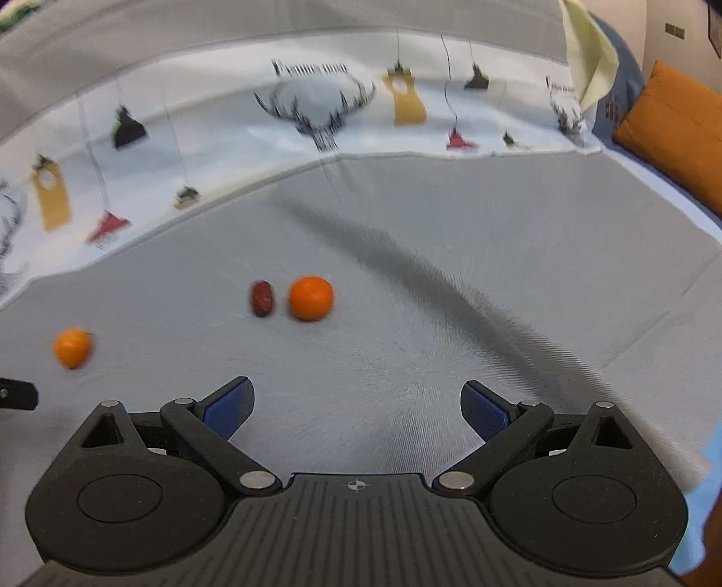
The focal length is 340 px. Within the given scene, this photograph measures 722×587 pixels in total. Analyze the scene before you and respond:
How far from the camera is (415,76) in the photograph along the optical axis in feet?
1.575

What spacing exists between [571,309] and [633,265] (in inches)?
6.14

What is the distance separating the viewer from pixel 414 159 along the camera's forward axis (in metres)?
0.467

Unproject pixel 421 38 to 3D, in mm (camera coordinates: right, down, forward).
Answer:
(108, -456, 444)

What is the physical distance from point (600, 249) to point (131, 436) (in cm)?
44.4

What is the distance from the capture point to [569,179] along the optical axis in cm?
46.8

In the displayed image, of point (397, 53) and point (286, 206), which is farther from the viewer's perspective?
point (397, 53)

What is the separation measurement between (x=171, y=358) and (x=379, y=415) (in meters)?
0.168

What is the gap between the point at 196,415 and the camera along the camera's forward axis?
0.089m

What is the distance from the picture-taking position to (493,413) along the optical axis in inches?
4.01

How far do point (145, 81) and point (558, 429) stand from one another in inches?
22.23

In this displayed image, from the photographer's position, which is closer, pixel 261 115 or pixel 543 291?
pixel 543 291

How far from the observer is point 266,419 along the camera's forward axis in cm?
20.5

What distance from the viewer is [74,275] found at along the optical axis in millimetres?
319

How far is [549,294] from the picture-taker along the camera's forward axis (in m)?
0.276

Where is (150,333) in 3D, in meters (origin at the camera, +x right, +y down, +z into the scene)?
(-0.182, 0.027, 0.255)

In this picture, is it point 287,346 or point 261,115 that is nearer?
point 287,346

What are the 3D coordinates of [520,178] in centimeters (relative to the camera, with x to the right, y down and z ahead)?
(24.7, -19.0, 45.2)

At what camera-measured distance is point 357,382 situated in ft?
0.729

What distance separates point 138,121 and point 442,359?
500 millimetres

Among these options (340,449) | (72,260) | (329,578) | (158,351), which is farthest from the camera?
(72,260)

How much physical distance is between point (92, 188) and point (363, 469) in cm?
53.2

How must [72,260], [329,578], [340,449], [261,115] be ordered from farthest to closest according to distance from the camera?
[261,115] > [72,260] > [340,449] > [329,578]
